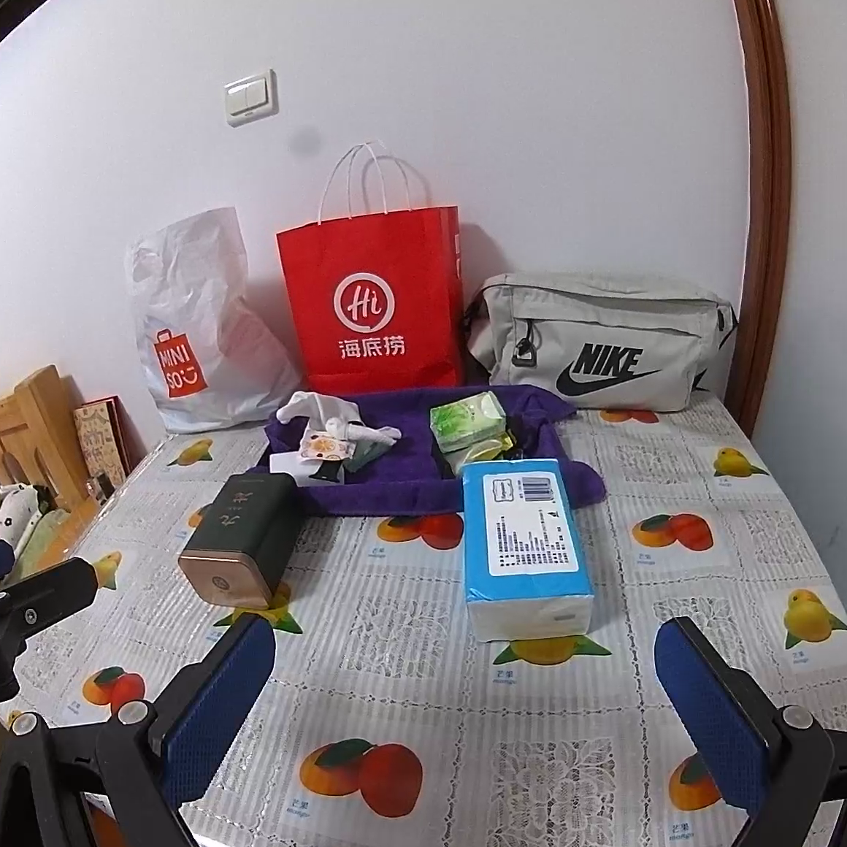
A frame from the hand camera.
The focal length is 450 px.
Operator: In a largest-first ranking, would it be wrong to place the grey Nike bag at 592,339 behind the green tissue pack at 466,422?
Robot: Yes
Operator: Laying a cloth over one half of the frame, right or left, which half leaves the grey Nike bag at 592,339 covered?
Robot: Right
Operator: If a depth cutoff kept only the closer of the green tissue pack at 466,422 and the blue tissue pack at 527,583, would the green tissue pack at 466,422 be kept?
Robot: No
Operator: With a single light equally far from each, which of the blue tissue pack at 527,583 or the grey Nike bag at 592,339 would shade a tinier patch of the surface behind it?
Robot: The blue tissue pack
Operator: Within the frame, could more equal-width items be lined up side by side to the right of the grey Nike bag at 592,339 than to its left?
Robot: No
